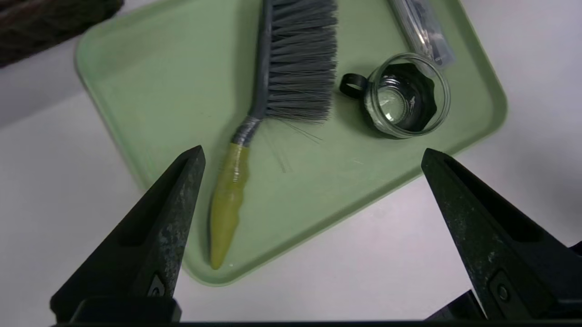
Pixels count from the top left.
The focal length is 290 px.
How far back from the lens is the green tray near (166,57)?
28.5 centimeters

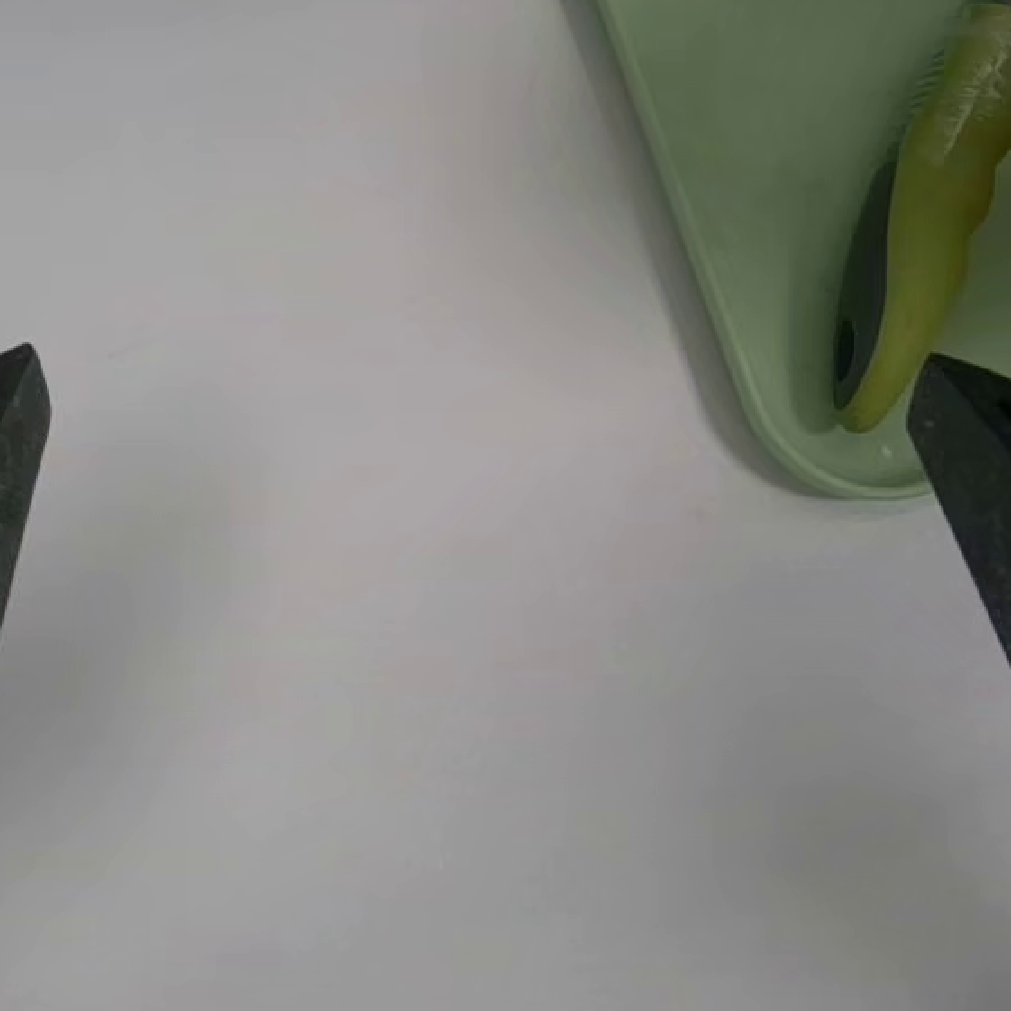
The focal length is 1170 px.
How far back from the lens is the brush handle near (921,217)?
28.5 centimeters

